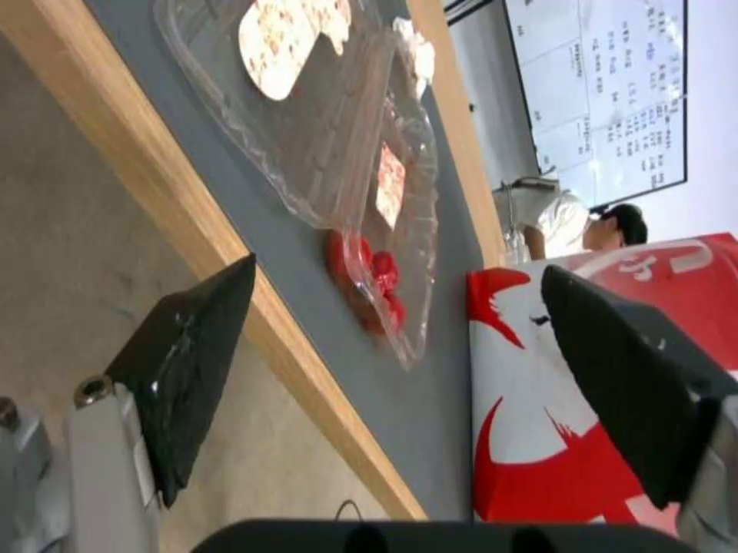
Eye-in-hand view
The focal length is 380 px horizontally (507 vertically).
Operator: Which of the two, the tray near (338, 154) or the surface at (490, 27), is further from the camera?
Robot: My answer is the surface at (490, 27).
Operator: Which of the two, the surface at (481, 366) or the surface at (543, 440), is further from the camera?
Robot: My answer is the surface at (481, 366).
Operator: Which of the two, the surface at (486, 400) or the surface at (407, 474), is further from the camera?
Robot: My answer is the surface at (486, 400).
